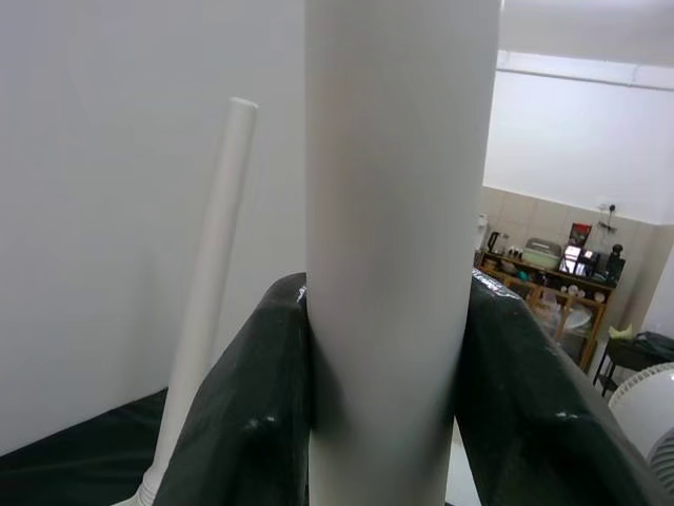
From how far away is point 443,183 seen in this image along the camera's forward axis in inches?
2.42

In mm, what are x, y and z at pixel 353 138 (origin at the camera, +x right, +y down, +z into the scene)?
(2, -15, 61)

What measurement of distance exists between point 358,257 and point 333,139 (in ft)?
0.057

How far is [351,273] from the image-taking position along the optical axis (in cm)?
6.4

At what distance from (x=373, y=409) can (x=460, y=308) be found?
0.070ft

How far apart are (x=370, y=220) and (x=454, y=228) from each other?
0.013 meters

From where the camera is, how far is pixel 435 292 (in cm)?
6.4

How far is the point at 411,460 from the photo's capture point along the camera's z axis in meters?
0.073

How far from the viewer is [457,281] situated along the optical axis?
0.066 metres

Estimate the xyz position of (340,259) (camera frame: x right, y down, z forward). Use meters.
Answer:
(0.000, 0.002, 0.065)

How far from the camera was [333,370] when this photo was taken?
70 millimetres

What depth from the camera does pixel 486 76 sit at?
62mm

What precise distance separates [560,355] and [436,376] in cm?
1.9

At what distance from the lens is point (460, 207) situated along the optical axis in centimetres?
6.3

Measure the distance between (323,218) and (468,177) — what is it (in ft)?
0.073

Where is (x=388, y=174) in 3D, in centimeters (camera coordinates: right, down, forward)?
(0.7, -1.0, 6.0)

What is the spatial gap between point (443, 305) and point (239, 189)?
355 mm

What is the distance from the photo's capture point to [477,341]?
68 mm
